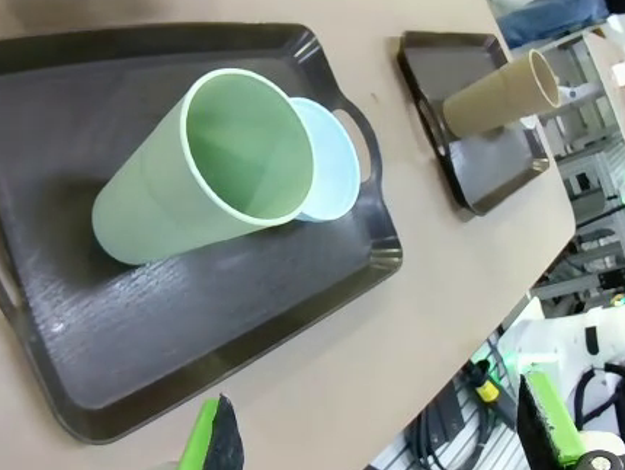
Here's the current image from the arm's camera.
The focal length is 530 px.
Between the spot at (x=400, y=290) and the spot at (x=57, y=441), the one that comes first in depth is the spot at (x=57, y=441).
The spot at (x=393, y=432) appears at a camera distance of 52.5 centimetres.
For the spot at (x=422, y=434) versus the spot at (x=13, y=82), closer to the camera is the spot at (x=13, y=82).
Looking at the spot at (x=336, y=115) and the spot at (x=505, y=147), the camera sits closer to the spot at (x=336, y=115).
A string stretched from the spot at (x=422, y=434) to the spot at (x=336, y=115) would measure 48.8 centimetres.
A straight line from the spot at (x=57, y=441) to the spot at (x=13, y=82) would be 25.6 centimetres long.
